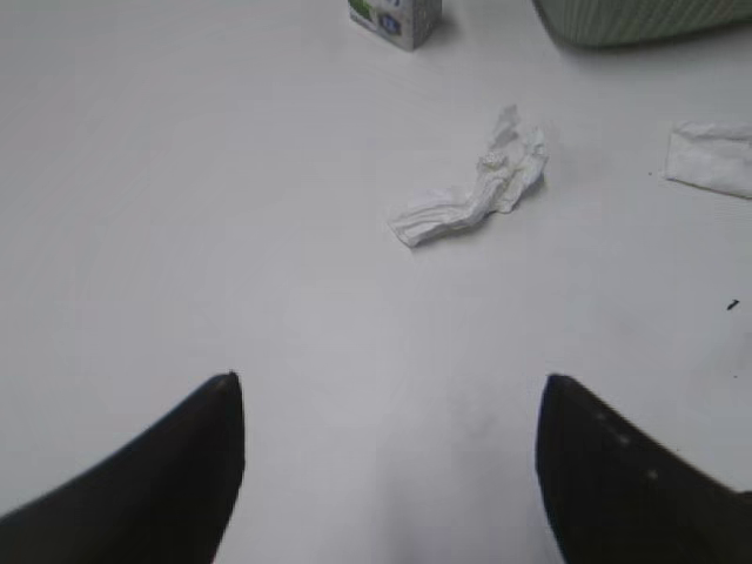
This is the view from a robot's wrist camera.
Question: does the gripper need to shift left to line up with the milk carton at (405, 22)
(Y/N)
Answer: N

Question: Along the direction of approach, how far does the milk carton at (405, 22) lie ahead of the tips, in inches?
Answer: Estimated 13.2in.

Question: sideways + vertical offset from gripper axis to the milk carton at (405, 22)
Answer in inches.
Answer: Shift 0.6in right and 3.4in up.

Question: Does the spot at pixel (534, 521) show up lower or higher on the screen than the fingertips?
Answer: In the picture, the spot at pixel (534, 521) appears lower than the fingertips.

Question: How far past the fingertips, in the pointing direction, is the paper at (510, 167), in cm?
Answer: About 26.6cm.

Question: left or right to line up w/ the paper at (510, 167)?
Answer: I'm going with right.

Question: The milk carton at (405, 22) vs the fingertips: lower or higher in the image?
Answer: In the image, the milk carton at (405, 22) appears higher than the fingertips.

